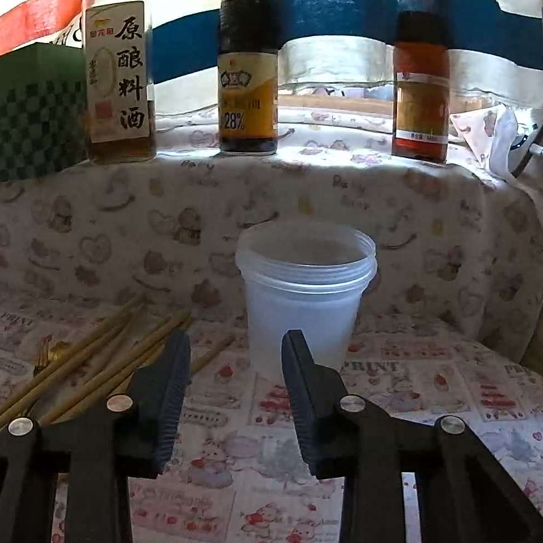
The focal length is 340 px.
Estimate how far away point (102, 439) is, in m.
0.06
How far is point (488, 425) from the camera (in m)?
0.17
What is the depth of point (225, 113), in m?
0.30
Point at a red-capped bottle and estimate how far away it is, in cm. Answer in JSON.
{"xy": [421, 60], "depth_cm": 25.8}
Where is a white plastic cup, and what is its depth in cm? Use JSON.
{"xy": [307, 274], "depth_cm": 19.1}
